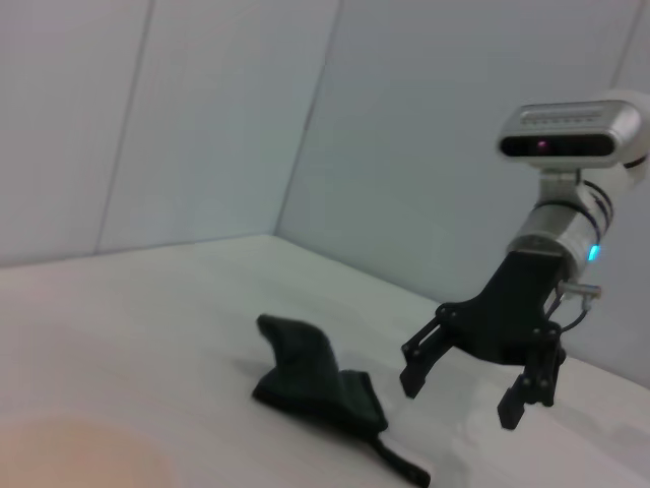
distance from camera to the rag located at (x=317, y=381) = 17.4 inches
more distant of the point at (x=303, y=393) / the point at (x=88, y=107) = The point at (x=88, y=107)
the point at (x=420, y=68) camera distance = 34.0 inches
nearer the camera, the point at (x=250, y=119) or the point at (x=104, y=106) = The point at (x=104, y=106)
camera depth of the point at (x=79, y=337) = 18.1 inches
